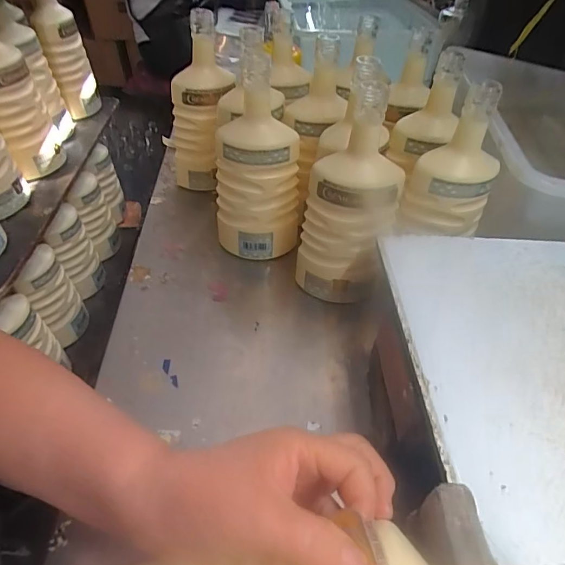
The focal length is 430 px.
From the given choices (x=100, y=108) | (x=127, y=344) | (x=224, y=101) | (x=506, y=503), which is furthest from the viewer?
(x=100, y=108)

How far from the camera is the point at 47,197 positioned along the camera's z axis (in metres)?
0.650

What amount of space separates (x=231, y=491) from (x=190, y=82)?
21.33 inches

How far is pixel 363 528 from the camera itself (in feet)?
0.686

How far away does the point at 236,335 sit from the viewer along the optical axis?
508mm

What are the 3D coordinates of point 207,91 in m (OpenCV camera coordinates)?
(-0.102, -0.262, 0.587)

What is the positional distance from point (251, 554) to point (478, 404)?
0.203 meters

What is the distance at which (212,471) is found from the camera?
0.222 m

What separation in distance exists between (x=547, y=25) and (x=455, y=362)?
2.923 feet

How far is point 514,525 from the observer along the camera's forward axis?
0.259 m

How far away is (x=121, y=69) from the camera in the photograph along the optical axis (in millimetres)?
1827

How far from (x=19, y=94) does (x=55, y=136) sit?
3.66 inches

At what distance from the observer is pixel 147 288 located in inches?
21.73

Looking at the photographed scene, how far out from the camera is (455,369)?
34.2 centimetres

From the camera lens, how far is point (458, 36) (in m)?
0.882

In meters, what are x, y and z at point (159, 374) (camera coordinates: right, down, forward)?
(-0.133, 0.099, 0.461)

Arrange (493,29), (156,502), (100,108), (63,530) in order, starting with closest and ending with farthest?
(156,502) → (63,530) → (100,108) → (493,29)

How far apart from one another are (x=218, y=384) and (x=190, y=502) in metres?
0.246

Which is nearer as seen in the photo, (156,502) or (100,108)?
(156,502)

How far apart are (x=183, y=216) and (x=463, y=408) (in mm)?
506

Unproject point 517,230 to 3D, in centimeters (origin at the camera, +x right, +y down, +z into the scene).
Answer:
(27.7, -6.2, 50.4)

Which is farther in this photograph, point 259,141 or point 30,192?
point 30,192
